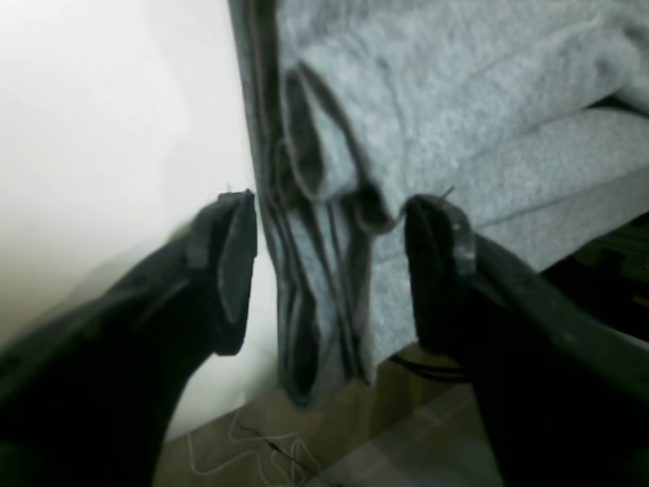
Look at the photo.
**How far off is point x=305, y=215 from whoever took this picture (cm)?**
12.0 centimeters

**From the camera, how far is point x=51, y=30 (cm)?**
9.0 centimeters

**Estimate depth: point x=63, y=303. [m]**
0.104 meters

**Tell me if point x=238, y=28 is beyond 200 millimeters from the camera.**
no

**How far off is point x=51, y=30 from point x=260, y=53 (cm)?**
5.2 centimeters

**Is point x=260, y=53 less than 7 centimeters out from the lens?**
no

